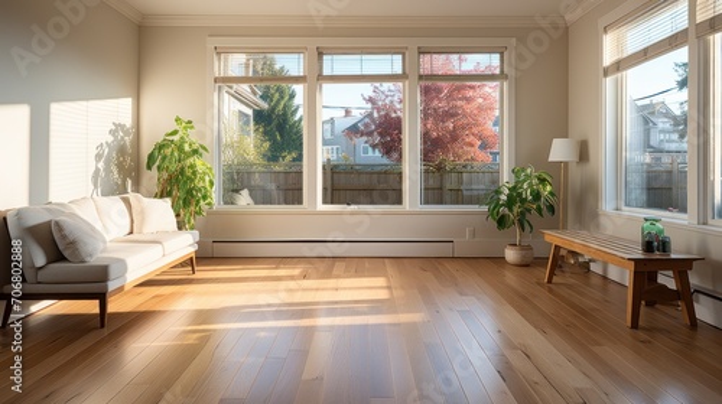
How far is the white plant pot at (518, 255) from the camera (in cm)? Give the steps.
Edge pixels: (504, 255), (533, 255)
True span ~ 32.5 cm
Span in pixels = 533 - 504 = 29 px
Focal length ~ 510 px
Distance from the camera = focal length * true span / span in pixels = 510 * 32.5 / 29 = 571.6 cm
